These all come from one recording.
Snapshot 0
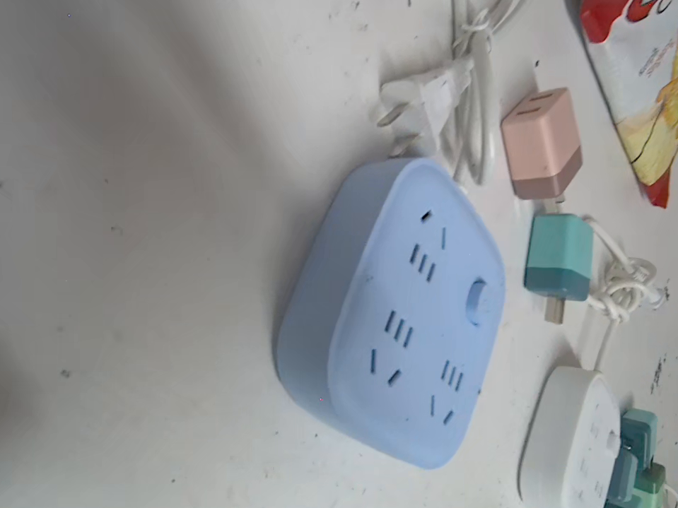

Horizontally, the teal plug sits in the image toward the right.
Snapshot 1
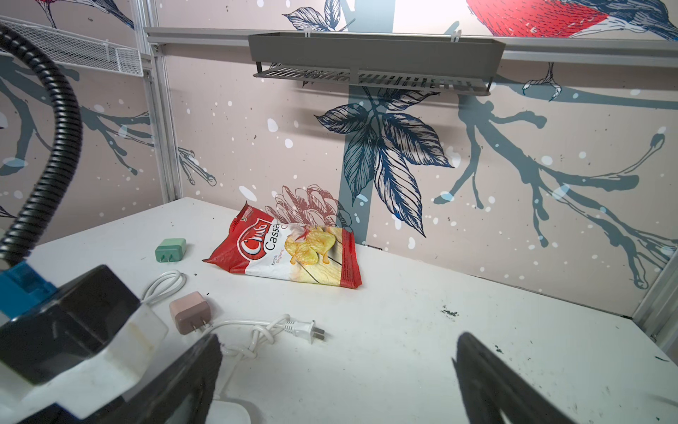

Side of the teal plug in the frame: left.
